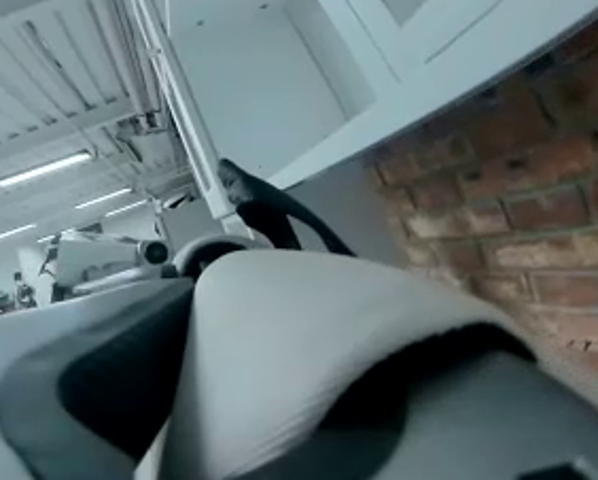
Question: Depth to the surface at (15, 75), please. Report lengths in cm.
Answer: 167.4

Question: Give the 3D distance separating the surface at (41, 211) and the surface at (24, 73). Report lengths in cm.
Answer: 235.8

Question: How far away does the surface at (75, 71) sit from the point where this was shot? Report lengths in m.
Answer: 2.049

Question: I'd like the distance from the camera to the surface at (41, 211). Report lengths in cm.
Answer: 346.4

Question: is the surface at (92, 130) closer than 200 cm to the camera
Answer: no

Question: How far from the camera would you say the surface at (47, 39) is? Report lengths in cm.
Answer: 151.5

